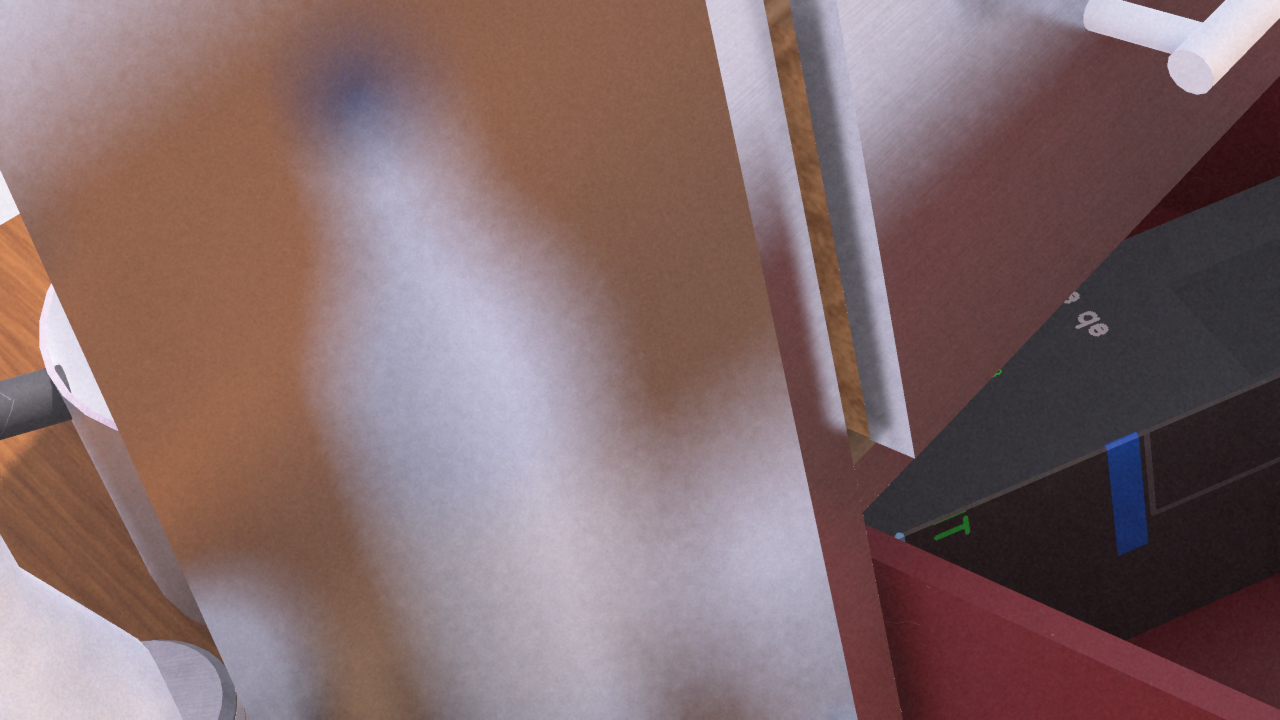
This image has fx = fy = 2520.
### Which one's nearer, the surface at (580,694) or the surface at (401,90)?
The surface at (401,90), I think.

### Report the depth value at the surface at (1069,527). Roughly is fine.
Around 657 millimeters.

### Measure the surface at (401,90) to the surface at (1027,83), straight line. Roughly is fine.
135 millimeters or so.

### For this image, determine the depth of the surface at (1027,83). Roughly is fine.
531 millimeters.

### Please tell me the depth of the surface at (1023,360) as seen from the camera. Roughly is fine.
676 millimeters, roughly.

